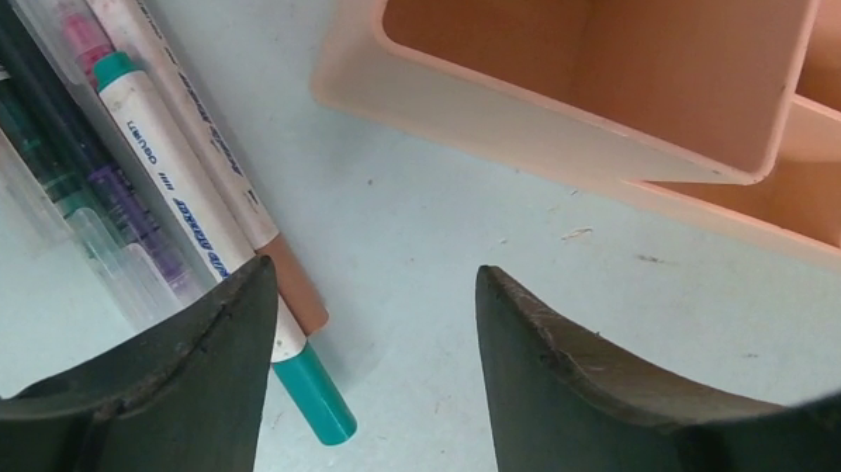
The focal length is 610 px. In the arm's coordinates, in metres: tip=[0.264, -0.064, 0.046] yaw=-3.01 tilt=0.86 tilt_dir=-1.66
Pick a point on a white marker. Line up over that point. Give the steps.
White marker: at (128, 94)
Going straight down, the gripper lands at: (341, 261)
Error right in the picture ≈ -0.059 m
Error up in the picture ≈ 0.047 m
Picture right, in the arm's axes = (cos(yaw), sin(yaw)) = (cos(-3.01), sin(-3.01)) = (-0.991, -0.131)
Picture up, in the arm's axes = (-sin(yaw), cos(yaw)) = (0.131, -0.991)
Move = error right × picture right + error up × picture up = -0.059 × (-0.991, -0.131) + 0.047 × (0.131, -0.991) = (0.065, -0.039) m
Goal = tip + move = (0.264, -0.064) + (0.065, -0.039) = (0.329, -0.103) m
Distance to move = √(0.065² + (-0.039)²) = 0.076 m
Lined up before the move (within 0.02 m)? 0.076 ≥ 0.02, so no
